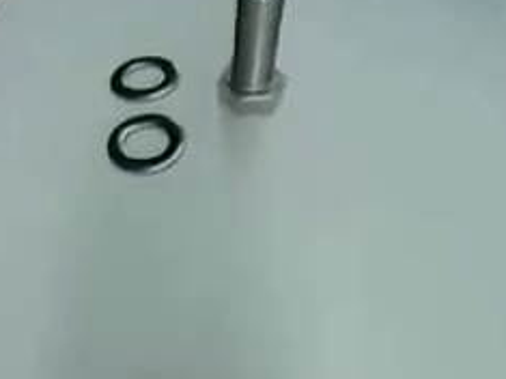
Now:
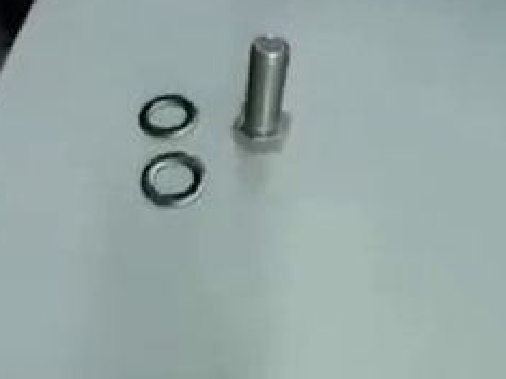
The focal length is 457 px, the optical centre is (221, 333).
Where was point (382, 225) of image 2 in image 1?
[390, 196]
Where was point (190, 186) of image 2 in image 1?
[166, 150]
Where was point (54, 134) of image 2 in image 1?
[19, 100]
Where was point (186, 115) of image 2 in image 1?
[164, 76]
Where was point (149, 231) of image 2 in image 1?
[122, 197]
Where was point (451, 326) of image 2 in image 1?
[474, 313]
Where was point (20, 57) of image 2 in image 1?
out of view
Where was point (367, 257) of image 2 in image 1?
[374, 231]
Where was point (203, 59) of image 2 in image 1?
[187, 24]
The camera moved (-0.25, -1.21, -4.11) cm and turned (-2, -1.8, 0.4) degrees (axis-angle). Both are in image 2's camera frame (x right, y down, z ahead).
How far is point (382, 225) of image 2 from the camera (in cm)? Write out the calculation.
In image 1: (390, 196)
Lens distortion: too large to triangulate
Depth ≈ 23.2 cm
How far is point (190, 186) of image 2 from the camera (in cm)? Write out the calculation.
In image 1: (166, 150)
Lens distortion: too large to triangulate
Depth ≈ 23.5 cm
